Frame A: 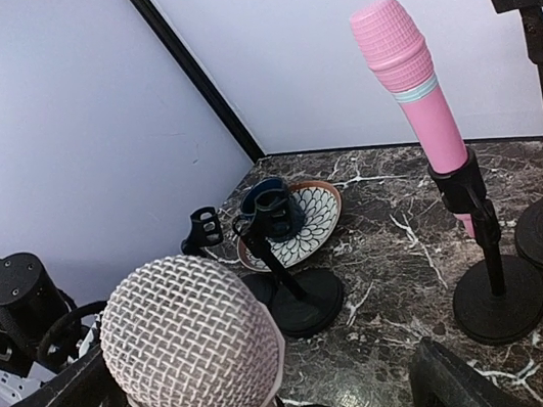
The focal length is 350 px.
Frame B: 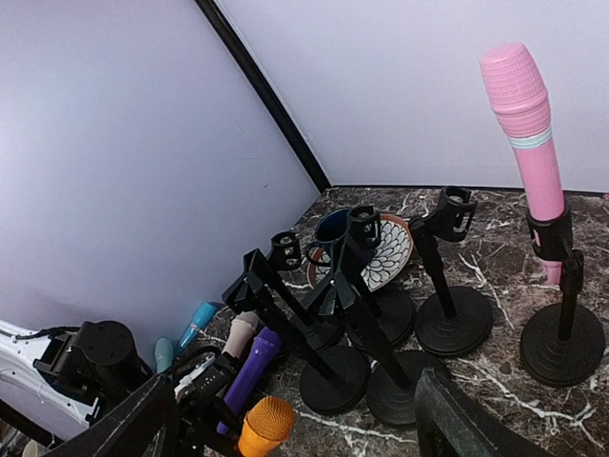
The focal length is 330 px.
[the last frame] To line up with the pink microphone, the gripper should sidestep right.
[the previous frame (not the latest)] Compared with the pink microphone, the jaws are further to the left in the image.
